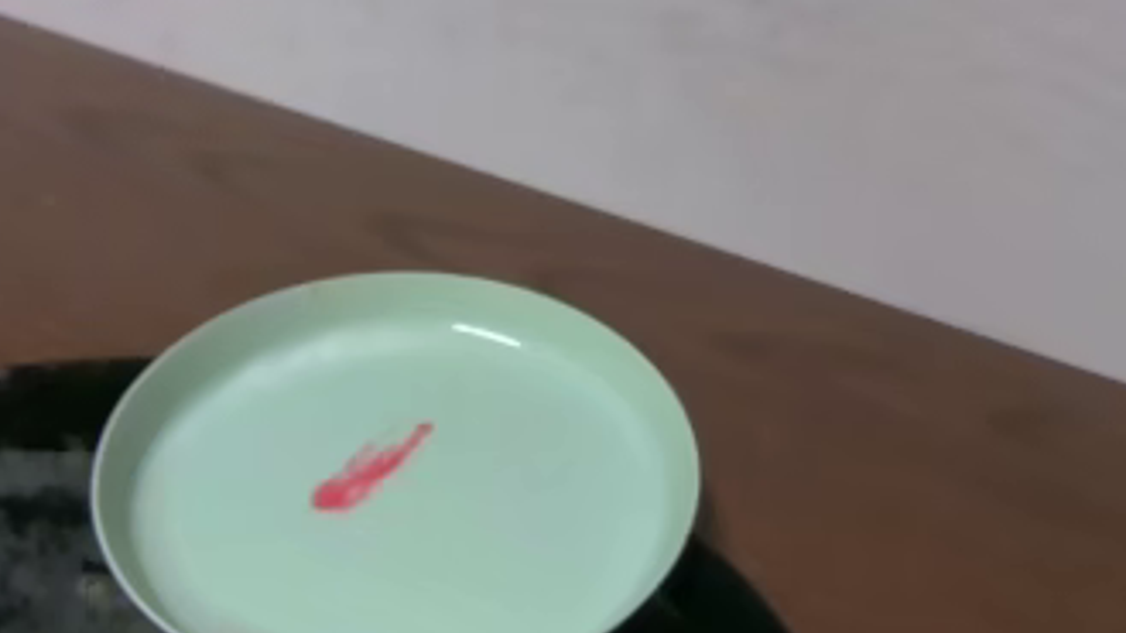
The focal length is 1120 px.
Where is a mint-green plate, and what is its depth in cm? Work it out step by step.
Pixel: (395, 456)
Endpoints: (94, 489), (696, 489)
Size in pixels = 696 − 94 = 602 px
Actual size ≈ 18.3 cm
Distance from the camera = focal length × actual size / size in pixels = 1120 × 18.3 / 602 = 34.0 cm
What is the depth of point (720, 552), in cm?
40.4
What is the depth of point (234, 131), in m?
0.638
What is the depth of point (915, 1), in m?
0.561
